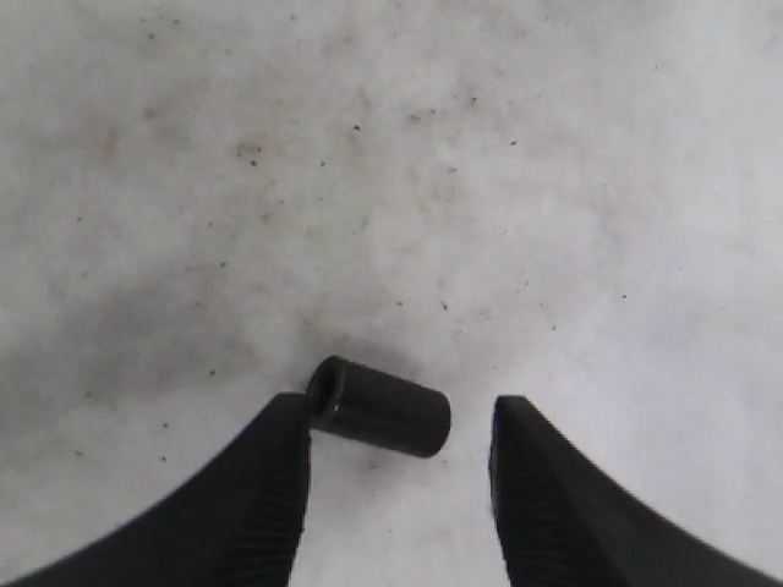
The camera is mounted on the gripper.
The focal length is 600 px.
the sleeve width, estimated ... 1.7 cm
the white bench cover depth ... 16.2 cm
the sleeve tip-to-tip length ... 3.7 cm
